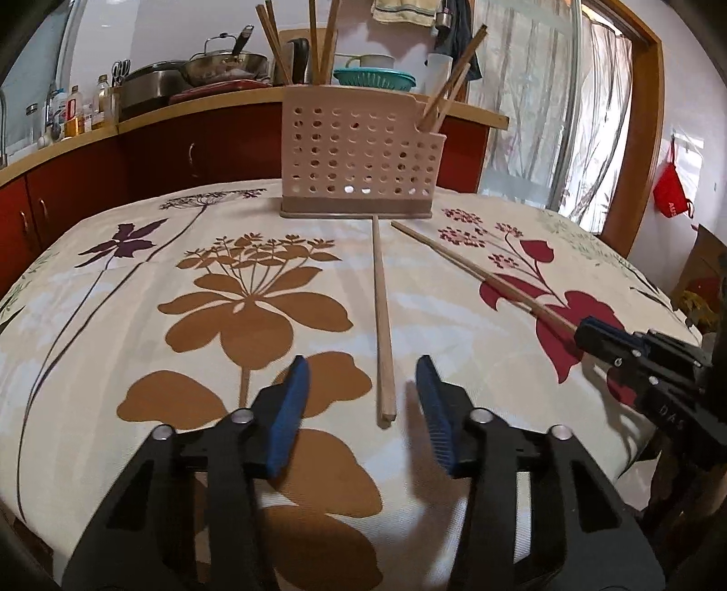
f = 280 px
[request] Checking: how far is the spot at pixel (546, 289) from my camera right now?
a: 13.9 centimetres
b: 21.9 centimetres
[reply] b
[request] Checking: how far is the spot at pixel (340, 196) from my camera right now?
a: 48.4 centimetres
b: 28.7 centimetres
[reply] b
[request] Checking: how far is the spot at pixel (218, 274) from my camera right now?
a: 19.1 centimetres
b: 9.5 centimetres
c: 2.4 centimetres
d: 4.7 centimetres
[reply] a
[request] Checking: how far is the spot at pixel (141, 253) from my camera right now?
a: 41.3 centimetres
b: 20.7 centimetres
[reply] b
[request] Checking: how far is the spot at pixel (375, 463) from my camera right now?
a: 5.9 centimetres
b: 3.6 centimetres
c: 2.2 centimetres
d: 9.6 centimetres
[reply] d
